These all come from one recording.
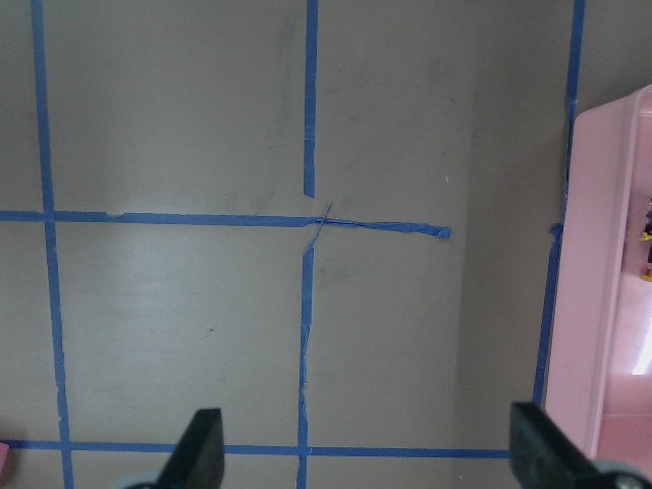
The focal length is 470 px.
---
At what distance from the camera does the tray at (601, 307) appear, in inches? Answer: around 14.6 inches
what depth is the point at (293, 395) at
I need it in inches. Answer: around 18.6 inches
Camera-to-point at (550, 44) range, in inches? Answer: around 16.4 inches
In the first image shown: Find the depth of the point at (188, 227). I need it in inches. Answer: around 17.4 inches
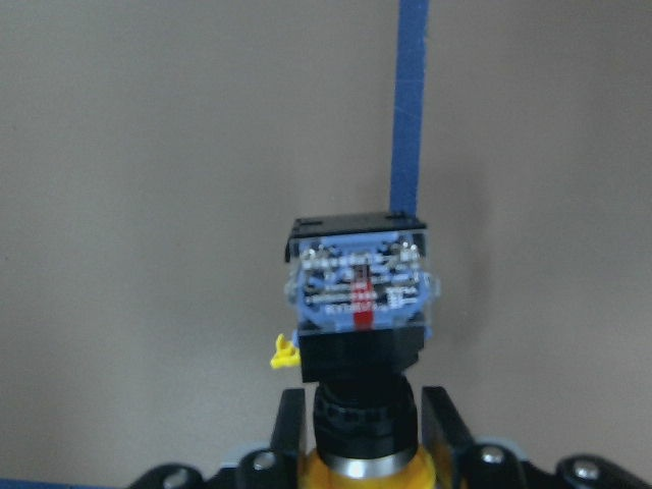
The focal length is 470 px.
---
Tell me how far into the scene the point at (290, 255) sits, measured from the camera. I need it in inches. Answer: around 4.4 inches
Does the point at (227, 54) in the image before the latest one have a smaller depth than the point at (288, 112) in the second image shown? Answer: no
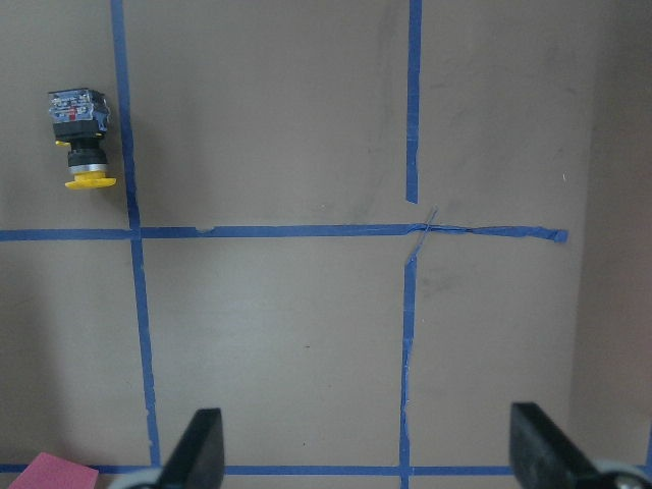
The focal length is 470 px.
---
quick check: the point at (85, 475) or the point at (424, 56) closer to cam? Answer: the point at (424, 56)
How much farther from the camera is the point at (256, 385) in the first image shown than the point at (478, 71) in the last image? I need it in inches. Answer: 3.6 inches
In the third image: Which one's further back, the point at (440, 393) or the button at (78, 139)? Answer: the point at (440, 393)
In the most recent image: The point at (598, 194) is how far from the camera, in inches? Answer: around 15.7 inches
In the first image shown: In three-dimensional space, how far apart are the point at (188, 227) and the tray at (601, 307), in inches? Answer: around 14.1 inches
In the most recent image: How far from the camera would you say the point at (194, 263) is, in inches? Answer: around 16.6 inches
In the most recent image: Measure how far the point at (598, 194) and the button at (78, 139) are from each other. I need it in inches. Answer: around 16.8 inches
